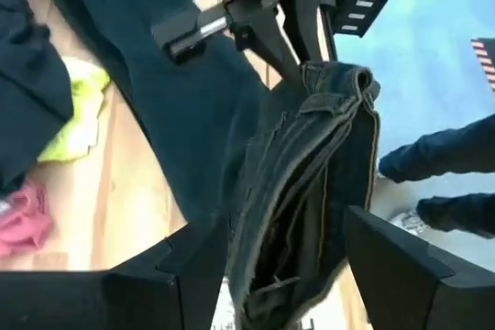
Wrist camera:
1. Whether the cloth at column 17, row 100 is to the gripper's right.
no
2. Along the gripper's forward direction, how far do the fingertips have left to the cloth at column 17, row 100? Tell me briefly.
Approximately 11.5 inches.
